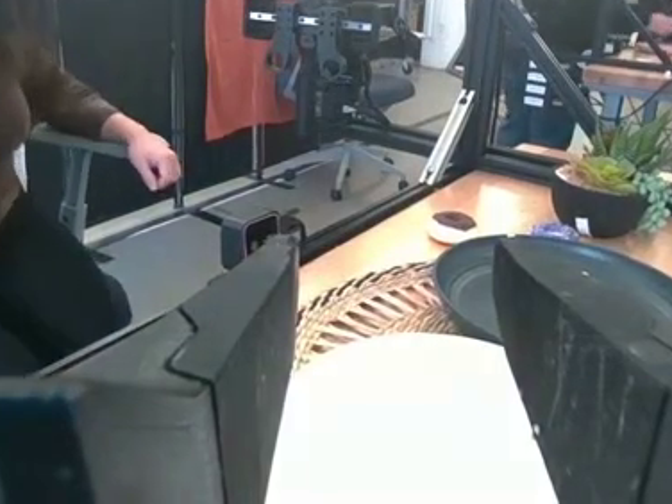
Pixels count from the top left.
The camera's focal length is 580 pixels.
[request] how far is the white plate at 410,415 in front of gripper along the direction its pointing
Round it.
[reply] around 17 centimeters
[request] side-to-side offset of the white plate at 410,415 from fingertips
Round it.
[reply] right: 3 centimeters
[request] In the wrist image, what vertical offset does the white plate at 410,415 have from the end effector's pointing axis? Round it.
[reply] down: 19 centimeters
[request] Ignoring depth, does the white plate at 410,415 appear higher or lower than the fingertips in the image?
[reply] lower
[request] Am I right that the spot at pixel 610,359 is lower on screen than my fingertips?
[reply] yes
